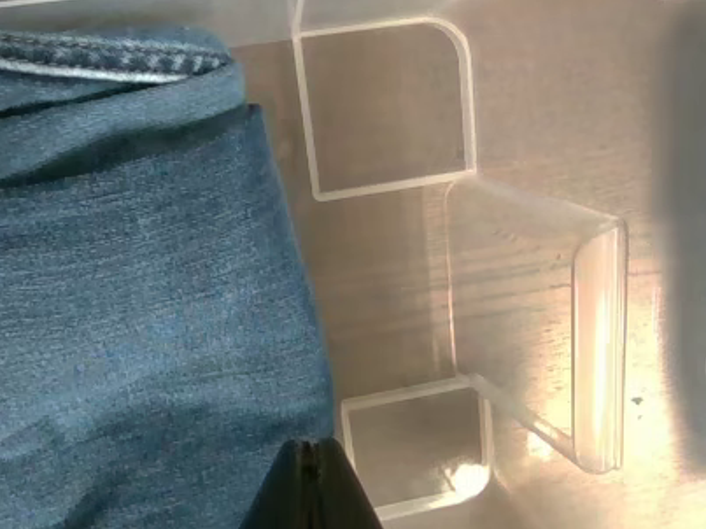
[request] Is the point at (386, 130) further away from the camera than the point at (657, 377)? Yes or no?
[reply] no
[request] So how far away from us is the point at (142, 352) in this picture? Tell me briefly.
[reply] The range from the camera to the point at (142, 352) is 0.184m.
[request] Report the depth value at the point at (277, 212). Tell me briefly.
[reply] The range from the camera to the point at (277, 212) is 0.191m.
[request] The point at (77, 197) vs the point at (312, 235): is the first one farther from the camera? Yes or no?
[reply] no
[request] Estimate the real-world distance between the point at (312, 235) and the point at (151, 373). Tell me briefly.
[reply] The direct distance between the point at (312, 235) and the point at (151, 373) works out to 0.098m.
